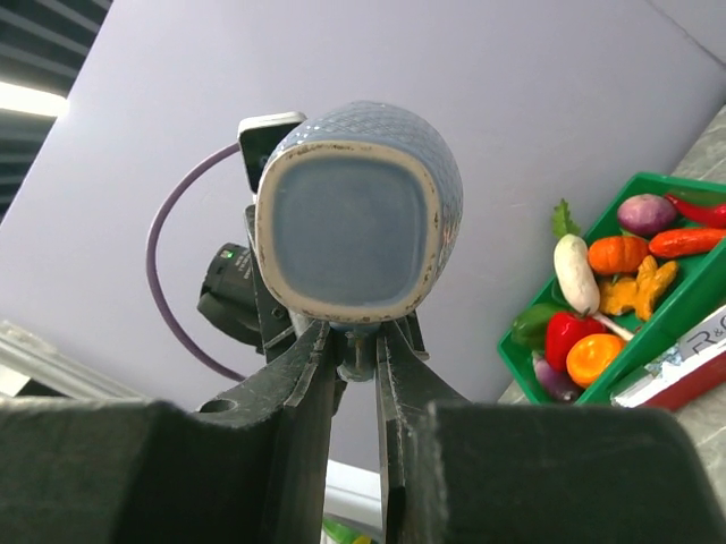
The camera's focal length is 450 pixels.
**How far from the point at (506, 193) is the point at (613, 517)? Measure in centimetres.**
77.4 cm

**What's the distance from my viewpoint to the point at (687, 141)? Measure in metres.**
0.760 m

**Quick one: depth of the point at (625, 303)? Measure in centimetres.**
63.5 cm

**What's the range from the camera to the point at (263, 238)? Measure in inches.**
4.1 in

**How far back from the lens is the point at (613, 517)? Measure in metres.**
0.029 m

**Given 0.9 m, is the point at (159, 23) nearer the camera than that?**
Yes

